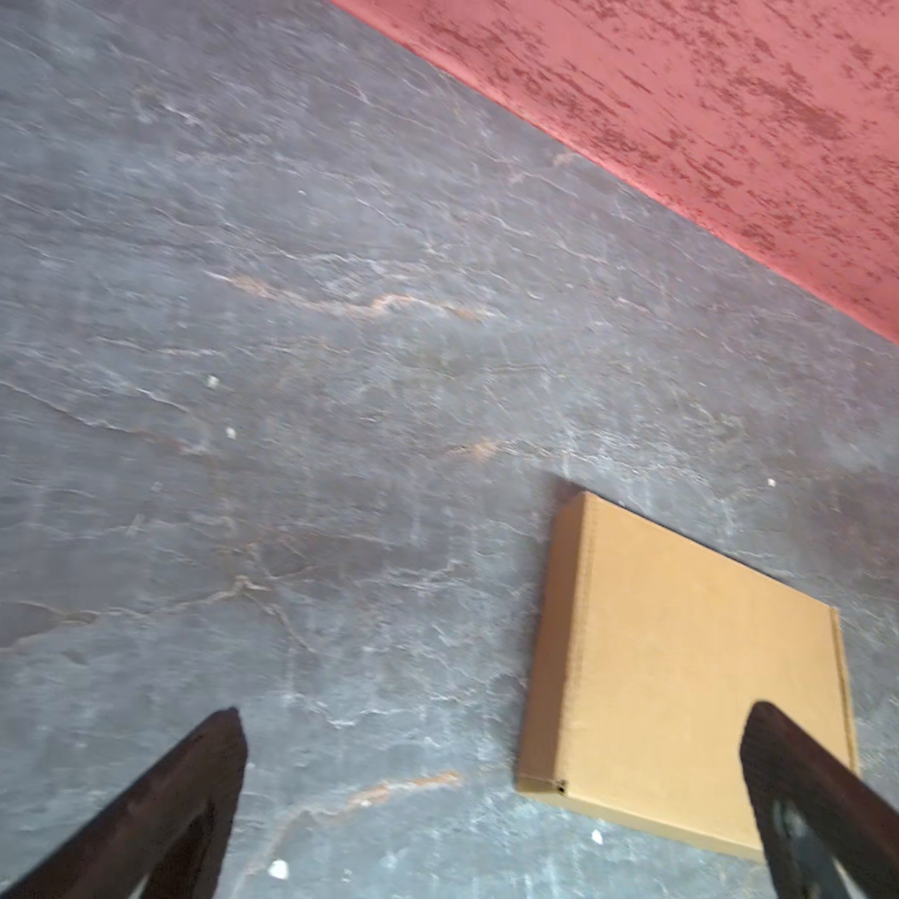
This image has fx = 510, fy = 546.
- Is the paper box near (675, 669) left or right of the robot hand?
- Right
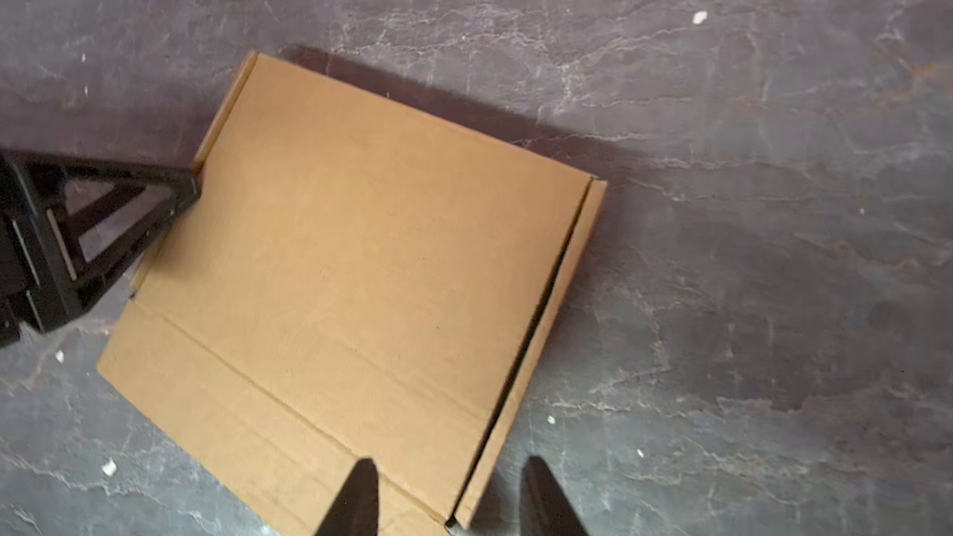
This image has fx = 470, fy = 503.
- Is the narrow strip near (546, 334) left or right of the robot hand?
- Right
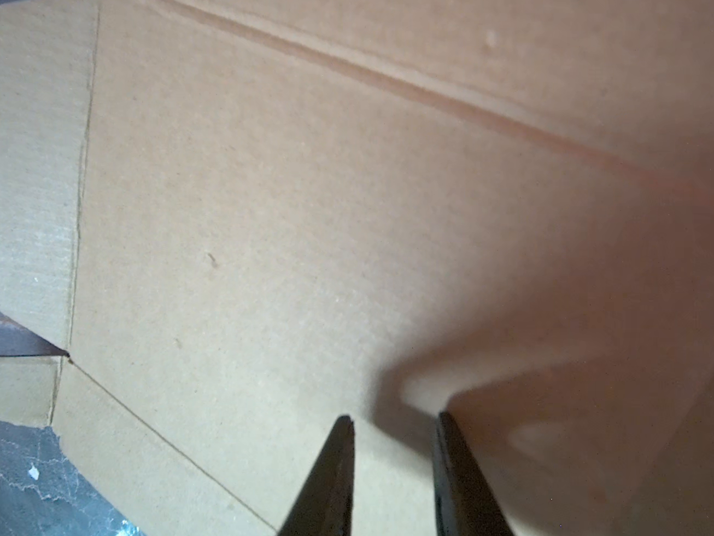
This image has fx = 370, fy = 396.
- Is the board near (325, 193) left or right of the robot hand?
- Left
